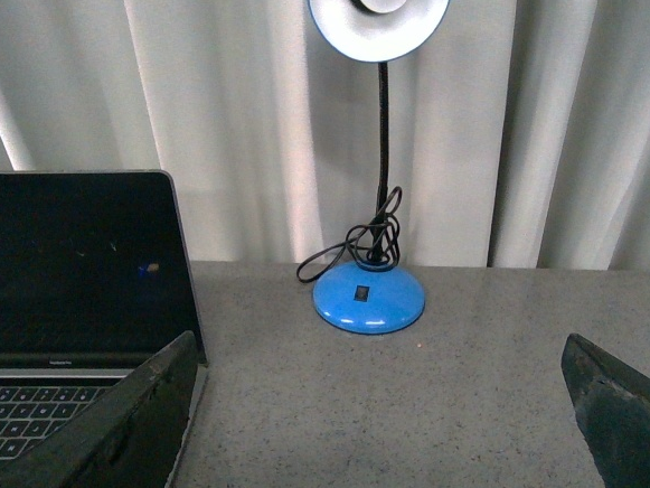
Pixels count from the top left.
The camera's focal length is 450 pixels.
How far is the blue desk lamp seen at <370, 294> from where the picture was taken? ~52.4 cm.
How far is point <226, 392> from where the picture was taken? ~43.7 cm.
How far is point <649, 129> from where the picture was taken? ~50.7 cm.
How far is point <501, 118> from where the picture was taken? ~51.3 cm.
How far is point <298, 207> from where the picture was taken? ~59.8 cm.
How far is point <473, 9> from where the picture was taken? ~45.6 cm.
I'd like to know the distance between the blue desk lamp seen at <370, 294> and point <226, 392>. ~19.3 cm.
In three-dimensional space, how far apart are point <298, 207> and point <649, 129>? ~43.3 cm.
